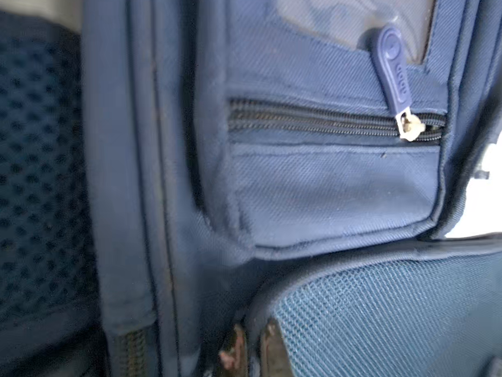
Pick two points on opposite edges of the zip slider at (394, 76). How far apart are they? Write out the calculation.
Physical span: about 4.6 cm
Endpoints: (381, 29), (412, 140)
Apparent span = sqrt((412 - 381)^2 + (140 - 29)^2) = 115 px
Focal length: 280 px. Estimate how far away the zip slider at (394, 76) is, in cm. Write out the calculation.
Distance = focal length * physical span / apparent span = 280 * 4.6 / 115 = 11.2 cm
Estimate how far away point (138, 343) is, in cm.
7.8
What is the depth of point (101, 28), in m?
0.058
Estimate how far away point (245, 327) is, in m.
0.090
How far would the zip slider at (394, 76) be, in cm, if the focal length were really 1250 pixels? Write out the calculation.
Distance = focal length * physical span / apparent span = 1250 * 4.6 / 115 = 50.0 cm
